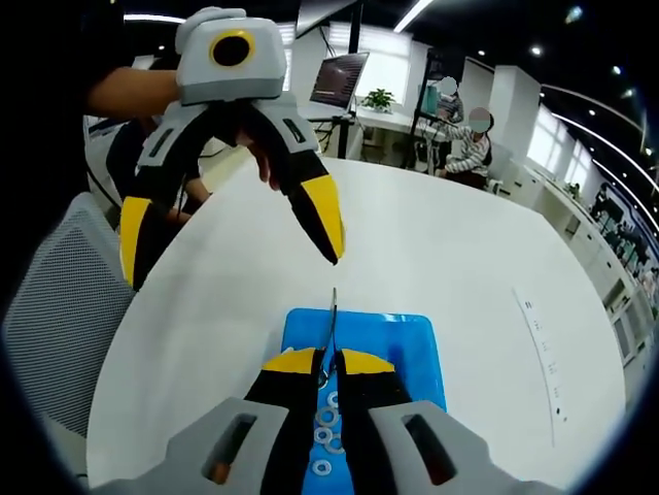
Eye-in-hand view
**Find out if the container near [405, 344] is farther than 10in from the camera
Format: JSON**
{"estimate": false}

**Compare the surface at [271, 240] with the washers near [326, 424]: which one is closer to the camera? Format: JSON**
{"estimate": "washers near [326, 424]"}

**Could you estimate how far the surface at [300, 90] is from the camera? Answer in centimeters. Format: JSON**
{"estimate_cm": 313.7}

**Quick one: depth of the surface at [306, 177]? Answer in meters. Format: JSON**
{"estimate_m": 0.117}

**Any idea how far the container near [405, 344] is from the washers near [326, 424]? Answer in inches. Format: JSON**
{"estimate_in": 4.1}

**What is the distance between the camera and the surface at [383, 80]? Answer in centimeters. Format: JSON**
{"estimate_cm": 292.5}

